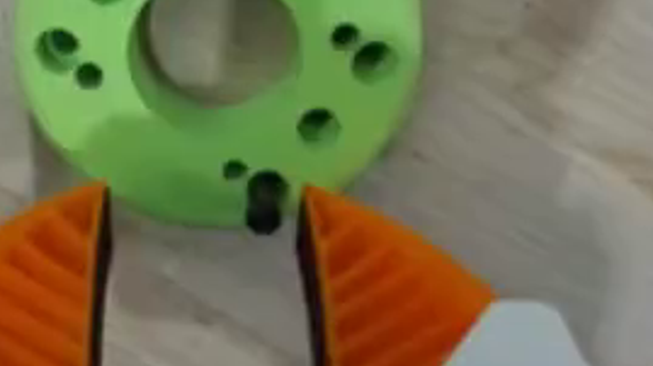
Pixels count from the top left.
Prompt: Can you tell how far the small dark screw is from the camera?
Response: Roughly 20.2 centimetres.

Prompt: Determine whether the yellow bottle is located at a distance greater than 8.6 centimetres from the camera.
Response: Yellow bottle not visible.

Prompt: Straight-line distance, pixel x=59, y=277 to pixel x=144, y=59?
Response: Roughly 7.3 centimetres.

